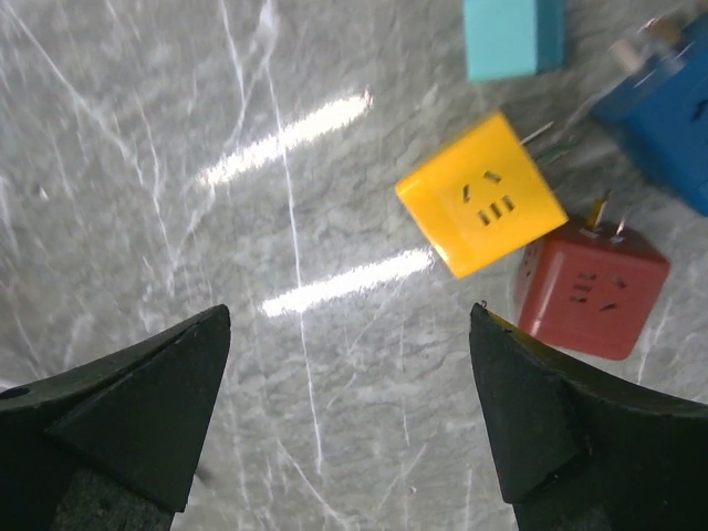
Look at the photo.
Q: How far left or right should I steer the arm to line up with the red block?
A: right 0.113m
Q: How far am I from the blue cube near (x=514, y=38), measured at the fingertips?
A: approx. 0.154m
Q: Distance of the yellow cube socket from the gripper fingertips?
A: approx. 0.092m
